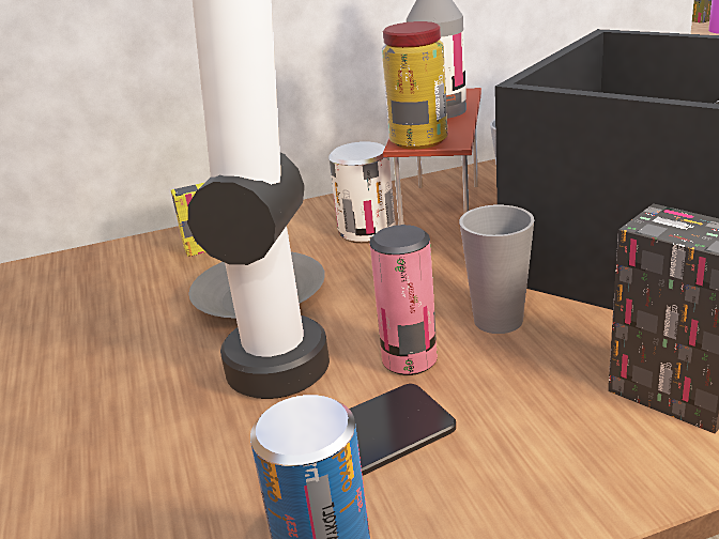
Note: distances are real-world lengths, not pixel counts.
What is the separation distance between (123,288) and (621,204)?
0.572 m

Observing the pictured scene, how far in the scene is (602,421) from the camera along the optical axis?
2.121ft

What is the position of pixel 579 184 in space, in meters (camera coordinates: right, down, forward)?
(0.213, -0.083, 0.755)

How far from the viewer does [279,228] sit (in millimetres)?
653

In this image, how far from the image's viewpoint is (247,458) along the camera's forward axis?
0.654 meters

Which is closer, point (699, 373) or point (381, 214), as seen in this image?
point (699, 373)

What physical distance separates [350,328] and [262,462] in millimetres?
343

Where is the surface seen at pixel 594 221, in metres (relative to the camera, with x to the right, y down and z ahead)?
(0.230, -0.047, 0.763)

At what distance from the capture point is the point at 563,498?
57.7 centimetres

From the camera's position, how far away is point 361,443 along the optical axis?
643mm

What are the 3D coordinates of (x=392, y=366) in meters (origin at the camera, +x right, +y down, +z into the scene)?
(0.030, 0.090, 0.729)

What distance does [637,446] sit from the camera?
0.617 metres

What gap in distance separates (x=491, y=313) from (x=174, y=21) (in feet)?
1.927

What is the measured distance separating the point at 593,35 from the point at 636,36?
0.049 meters

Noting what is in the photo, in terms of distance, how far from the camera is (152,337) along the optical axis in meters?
0.838

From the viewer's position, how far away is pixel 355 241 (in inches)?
38.68

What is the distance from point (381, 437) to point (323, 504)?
0.549 feet

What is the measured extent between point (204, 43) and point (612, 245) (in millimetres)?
426

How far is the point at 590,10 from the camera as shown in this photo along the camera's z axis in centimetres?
121.2
